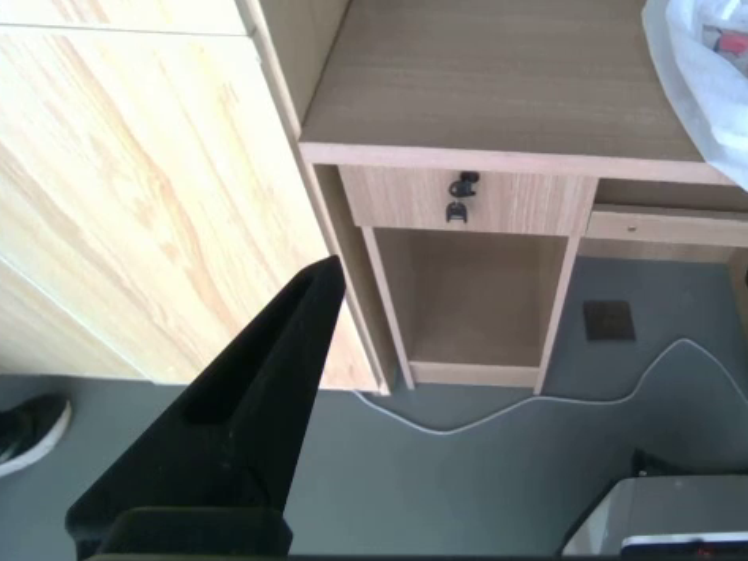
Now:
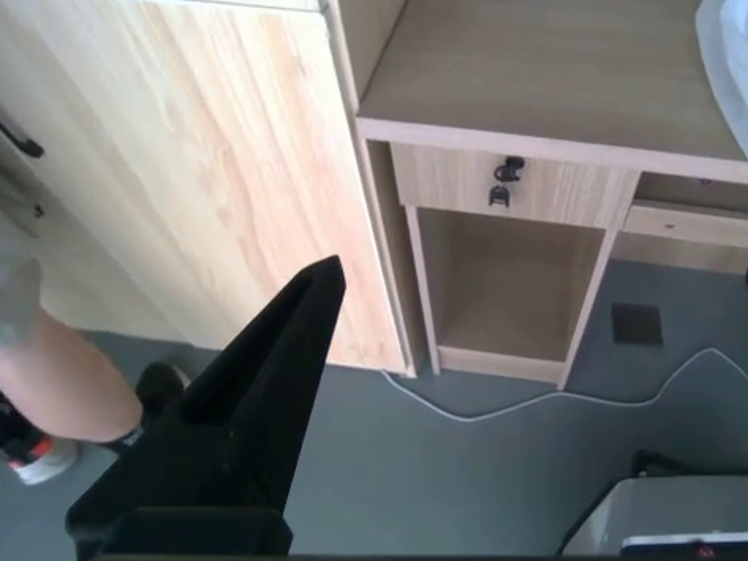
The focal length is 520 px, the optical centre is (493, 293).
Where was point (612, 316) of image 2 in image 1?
[583, 315]
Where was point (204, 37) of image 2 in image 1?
[124, 68]
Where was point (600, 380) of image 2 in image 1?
[576, 380]
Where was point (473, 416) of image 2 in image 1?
[451, 428]
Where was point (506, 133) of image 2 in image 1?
[458, 149]
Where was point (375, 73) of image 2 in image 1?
[315, 95]
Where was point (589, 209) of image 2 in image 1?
[549, 218]
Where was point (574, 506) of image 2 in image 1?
[560, 511]
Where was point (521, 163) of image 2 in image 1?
[476, 177]
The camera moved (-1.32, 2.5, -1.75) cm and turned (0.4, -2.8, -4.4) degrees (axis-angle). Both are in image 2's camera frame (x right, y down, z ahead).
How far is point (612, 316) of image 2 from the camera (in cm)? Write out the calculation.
Match in image 1: (583, 315)
Lens distortion: small
With the camera's turn undone = (583, 315) rotated by (-0.4, 2.8, 4.4) degrees = (607, 327)
Shift in y = 327 - 316 = 11 px
Pixels from centre = 327 - 293 = 34 px
Depth = (focal length × move down - pixels from centre × move ahead) / shift = (520 × 2.5 - 34 × (-1.75)) / 11 = (1300 - (-59.5)) / 11 = 1359.5 / 11 = 123.6 cm
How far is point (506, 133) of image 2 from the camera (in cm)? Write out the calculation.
Match in image 1: (458, 149)
Lens distortion: small
With the camera's turn undone = (458, 149) rotated by (-0.4, 2.8, 4.4) degrees = (494, 152)
Shift in y = 152 - 133 = 19 px
Pixels from centre = 152 - 293 = -141 px
Depth = (focal length × move down - pixels from centre × move ahead) / shift = (520 × 2.5 - (-141) × (-1.75)) / 19 = (1300 - 246.75) / 19 = 1053.25 / 19 = 55.4 cm
